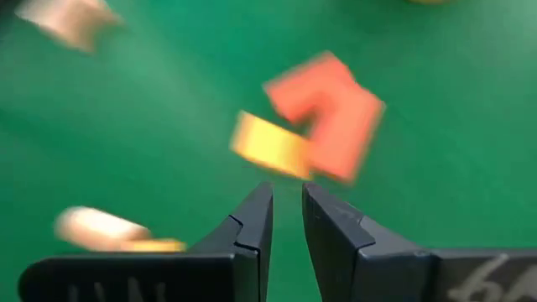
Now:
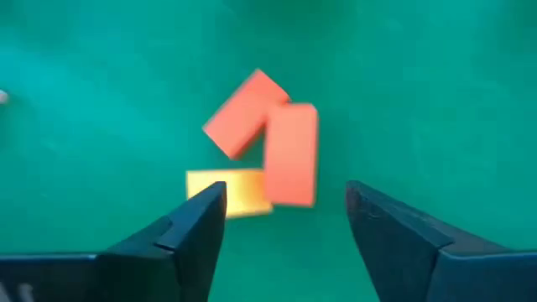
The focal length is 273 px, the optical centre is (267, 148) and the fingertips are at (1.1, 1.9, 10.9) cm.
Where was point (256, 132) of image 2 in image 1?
[307, 108]
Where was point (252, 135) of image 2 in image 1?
[303, 110]
